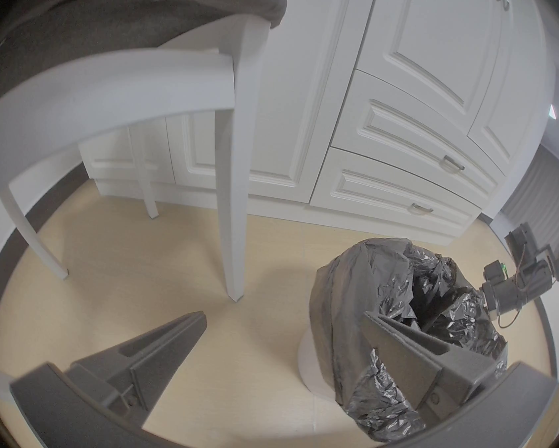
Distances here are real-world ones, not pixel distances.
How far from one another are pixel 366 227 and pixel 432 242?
41.1cm

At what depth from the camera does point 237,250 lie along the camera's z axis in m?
0.234

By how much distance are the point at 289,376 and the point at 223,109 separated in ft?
1.296

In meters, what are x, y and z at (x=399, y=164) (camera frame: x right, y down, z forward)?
(0.330, -0.166, 0.398)

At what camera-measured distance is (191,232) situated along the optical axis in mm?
458

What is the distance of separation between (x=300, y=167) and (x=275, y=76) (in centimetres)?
22.0

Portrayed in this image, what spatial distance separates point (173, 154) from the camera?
39.9 centimetres

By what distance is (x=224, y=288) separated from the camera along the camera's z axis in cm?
36.3

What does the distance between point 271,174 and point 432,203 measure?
0.566m

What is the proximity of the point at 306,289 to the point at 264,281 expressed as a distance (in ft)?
0.350

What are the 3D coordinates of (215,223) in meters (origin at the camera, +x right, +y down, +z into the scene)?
(-0.193, -0.003, 0.503)

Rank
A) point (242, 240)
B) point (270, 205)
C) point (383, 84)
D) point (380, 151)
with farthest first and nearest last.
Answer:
point (270, 205) → point (380, 151) → point (383, 84) → point (242, 240)

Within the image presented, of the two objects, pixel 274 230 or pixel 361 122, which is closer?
pixel 361 122

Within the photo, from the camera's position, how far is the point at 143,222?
0.447 m

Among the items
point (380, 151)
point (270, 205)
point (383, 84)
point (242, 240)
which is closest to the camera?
point (242, 240)

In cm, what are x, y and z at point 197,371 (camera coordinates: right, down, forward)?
(-14.9, 26.0, 22.6)

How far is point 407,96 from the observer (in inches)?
10.91

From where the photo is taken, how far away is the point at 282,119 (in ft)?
1.140

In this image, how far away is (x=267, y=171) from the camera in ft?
1.446

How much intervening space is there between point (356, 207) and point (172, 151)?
552 millimetres

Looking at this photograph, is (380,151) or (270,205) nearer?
(380,151)

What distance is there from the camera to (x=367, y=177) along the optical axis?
43.8cm

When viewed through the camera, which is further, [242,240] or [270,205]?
[270,205]
